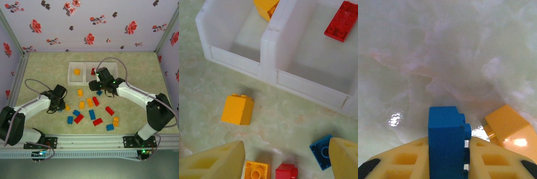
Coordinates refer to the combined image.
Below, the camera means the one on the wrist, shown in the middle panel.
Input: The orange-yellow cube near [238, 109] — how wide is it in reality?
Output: about 1.7 inches
